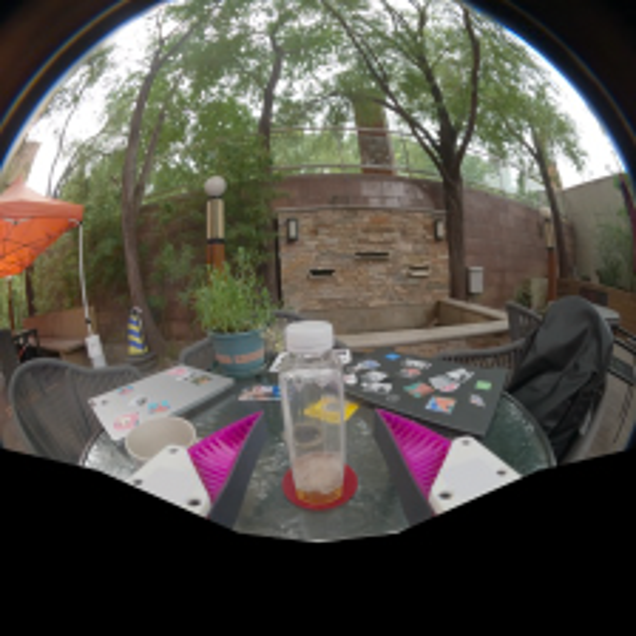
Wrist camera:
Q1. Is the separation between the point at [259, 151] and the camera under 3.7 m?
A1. yes

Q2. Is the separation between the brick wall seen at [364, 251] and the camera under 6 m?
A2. yes

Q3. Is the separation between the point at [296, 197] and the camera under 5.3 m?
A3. yes

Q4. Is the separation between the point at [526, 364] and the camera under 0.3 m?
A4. no

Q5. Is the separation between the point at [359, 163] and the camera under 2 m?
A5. no

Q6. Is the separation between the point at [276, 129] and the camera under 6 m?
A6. yes

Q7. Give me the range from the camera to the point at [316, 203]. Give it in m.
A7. Somewhere near 3.08 m.

